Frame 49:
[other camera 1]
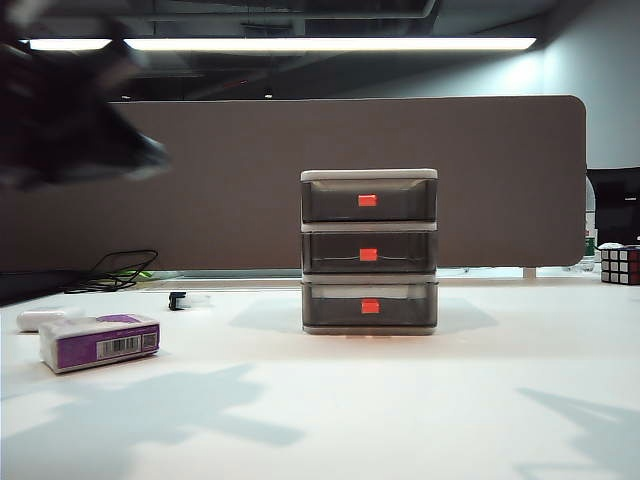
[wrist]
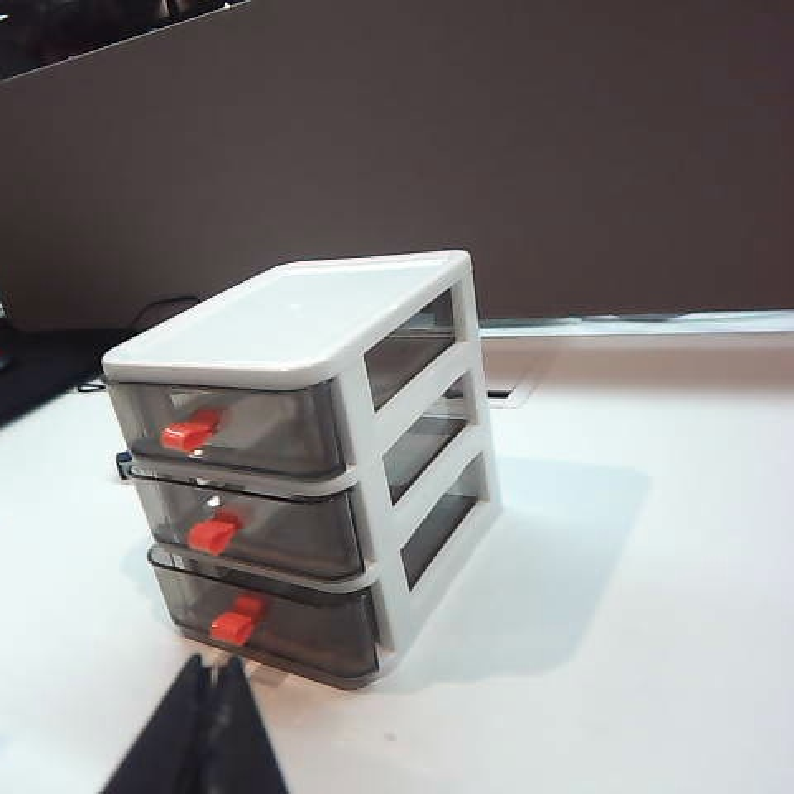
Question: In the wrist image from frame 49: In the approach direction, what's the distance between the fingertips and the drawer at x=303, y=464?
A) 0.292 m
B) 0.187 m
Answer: B) 0.187 m

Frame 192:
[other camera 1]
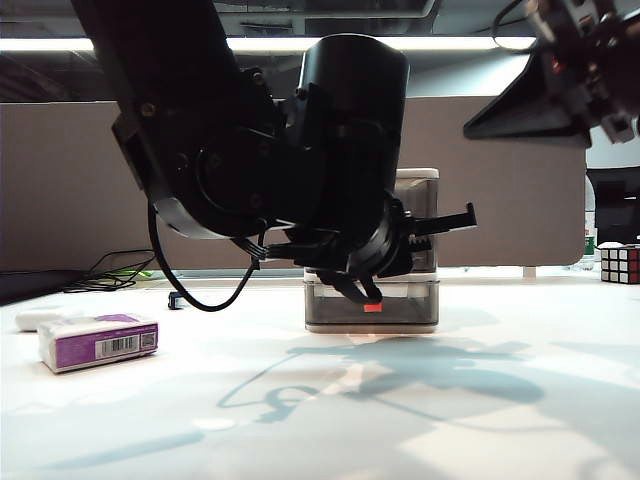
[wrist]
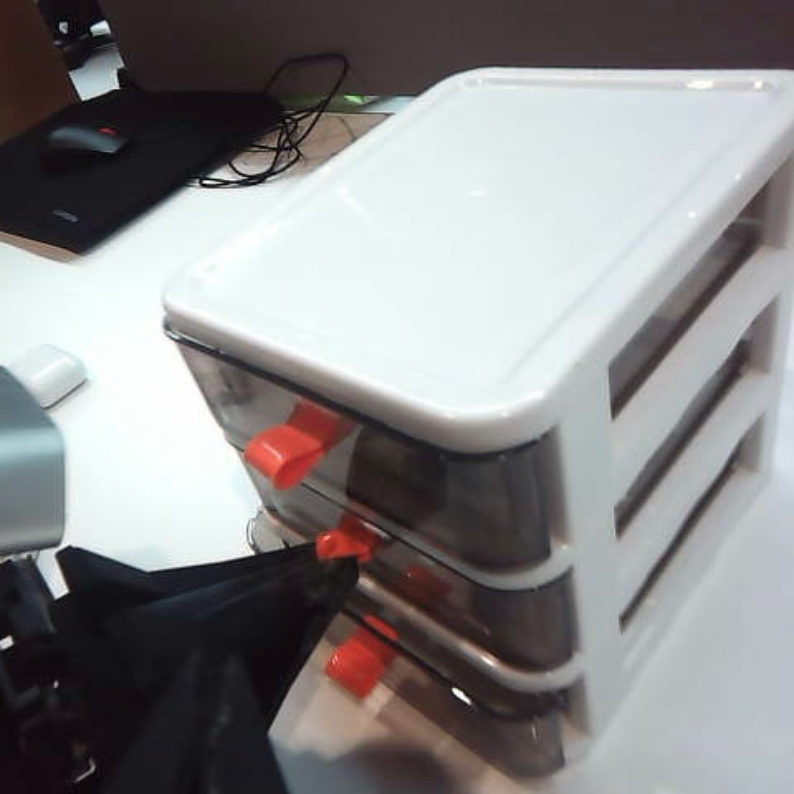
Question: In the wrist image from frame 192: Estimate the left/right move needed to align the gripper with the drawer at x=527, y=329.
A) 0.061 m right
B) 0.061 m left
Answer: A) 0.061 m right

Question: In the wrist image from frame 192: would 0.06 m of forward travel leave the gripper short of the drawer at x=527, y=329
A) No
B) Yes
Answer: B) Yes

